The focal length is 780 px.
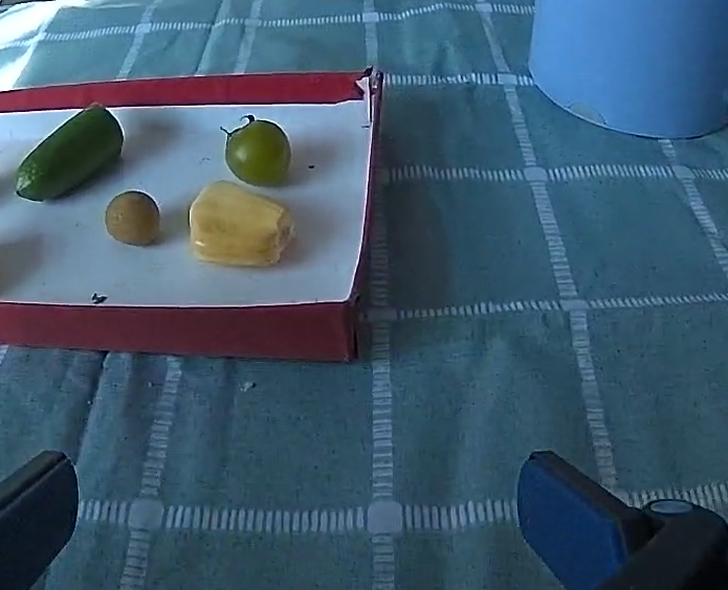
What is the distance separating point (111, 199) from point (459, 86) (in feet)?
0.761

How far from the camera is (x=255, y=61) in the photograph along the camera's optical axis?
0.525 metres

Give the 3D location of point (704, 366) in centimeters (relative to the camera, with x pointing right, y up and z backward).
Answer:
(15.2, -3.2, -32.6)

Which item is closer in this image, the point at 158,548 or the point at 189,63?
the point at 158,548

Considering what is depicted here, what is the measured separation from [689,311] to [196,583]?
24.9 cm

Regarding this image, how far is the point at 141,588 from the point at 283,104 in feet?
0.965

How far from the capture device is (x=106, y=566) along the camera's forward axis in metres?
0.267

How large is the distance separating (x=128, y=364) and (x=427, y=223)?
6.50 inches

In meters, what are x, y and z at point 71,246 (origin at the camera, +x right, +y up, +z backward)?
(-0.153, 0.025, -0.391)

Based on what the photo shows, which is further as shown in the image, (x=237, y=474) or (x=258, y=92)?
(x=258, y=92)

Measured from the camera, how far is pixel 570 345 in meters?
0.338

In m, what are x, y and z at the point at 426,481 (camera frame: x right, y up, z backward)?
(0.025, -0.071, -0.294)

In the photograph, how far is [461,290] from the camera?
1.196ft

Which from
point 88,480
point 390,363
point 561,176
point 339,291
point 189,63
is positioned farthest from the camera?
point 189,63

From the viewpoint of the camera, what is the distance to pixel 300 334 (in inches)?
12.60

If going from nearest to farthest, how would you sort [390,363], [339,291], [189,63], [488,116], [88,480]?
[88,480] → [390,363] → [339,291] → [488,116] → [189,63]

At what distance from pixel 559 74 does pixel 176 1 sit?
330mm

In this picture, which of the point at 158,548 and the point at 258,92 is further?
the point at 258,92

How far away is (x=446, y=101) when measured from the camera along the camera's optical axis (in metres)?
0.482

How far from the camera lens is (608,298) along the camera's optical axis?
357 mm

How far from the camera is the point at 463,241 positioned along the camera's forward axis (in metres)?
0.389

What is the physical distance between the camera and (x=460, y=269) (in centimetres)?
37.4

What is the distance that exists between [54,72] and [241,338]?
1.082 feet
